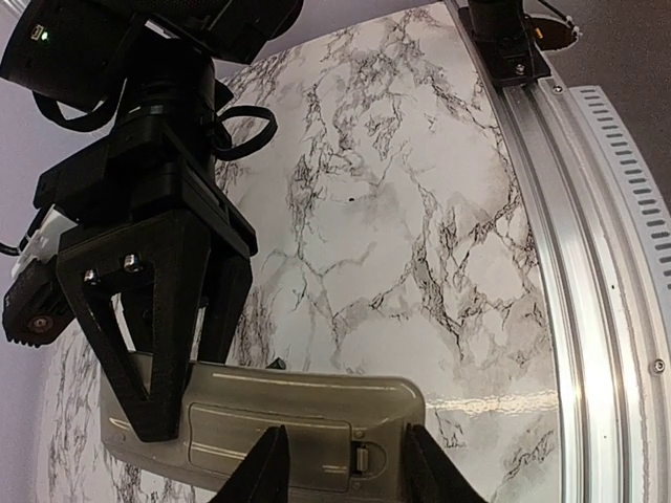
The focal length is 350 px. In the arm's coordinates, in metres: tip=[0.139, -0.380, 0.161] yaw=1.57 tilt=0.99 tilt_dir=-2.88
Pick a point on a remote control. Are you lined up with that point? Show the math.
Remote control: pixel (305, 414)
Where the gripper would land if it went straight down: (347, 442)
Gap right in the picture ≈ -0.012 m
Gap up in the picture ≈ 0.009 m
Picture right, in the arm's axes = (cos(yaw), sin(yaw)) = (cos(1.57), sin(1.57)) = (0.001, 1.000)
Picture up, in the arm's axes = (-sin(yaw), cos(yaw)) = (-1.000, 0.001)
Move = gap right × picture right + gap up × picture up = -0.012 × (0.001, 1.000) + 0.009 × (-1.000, 0.001) = (-0.009, -0.012) m
Goal = tip + move = (0.139, -0.380) + (-0.009, -0.012) = (0.130, -0.392) m
Distance to move = √((-0.009)² + (-0.012)²) = 0.015 m
Lined up (within 0.02 m)? 0.015 < 0.02, so yes
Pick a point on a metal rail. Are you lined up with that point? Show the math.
Metal rail: pixel (587, 263)
Where the gripper would land if it went straight down: (347, 442)
Gap right in the picture ≈ 0.135 m
Gap up in the picture ≈ 0.103 m
Picture right, in the arm's axes = (cos(yaw), sin(yaw)) = (cos(1.57), sin(1.57)) = (0.001, 1.000)
Picture up, in the arm's axes = (-sin(yaw), cos(yaw)) = (-1.000, 0.001)
Move = gap right × picture right + gap up × picture up = 0.135 × (0.001, 1.000) + 0.103 × (-1.000, 0.001) = (-0.103, 0.135) m
Goal = tip + move = (0.139, -0.380) + (-0.103, 0.135) = (0.036, -0.245) m
Distance to move = √((-0.103)² + 0.135²) = 0.170 m
Lined up (within 0.02 m)? 0.170 ≥ 0.02, so no
